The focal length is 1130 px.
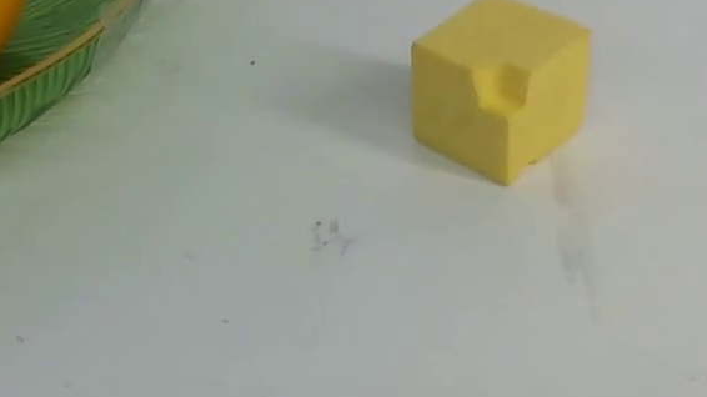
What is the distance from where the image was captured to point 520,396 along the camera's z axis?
0.274 meters

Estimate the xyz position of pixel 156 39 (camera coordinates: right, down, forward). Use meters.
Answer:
(-0.070, -0.057, 0.400)

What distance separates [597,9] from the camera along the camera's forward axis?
1.276 ft

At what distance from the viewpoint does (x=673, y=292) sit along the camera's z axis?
0.296 m

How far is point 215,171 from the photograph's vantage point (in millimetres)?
343

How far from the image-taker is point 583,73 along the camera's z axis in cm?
32.7

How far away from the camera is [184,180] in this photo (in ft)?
1.117

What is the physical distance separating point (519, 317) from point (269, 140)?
0.102 m

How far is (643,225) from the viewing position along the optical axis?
314 millimetres

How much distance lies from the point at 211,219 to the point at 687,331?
0.130m

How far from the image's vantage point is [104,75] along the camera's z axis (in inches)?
15.16

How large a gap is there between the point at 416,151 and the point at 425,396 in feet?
0.299

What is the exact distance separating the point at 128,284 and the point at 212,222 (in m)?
0.032

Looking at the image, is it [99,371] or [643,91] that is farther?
[643,91]

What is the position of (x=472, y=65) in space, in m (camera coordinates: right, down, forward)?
(0.031, -0.035, 0.311)

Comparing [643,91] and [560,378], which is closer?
[560,378]

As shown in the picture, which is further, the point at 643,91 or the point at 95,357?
the point at 643,91

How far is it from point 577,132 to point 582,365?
3.43 inches

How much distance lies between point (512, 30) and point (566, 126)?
34 millimetres

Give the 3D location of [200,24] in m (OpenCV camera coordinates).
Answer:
(-0.054, -0.062, 0.404)

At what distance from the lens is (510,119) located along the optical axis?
0.312m
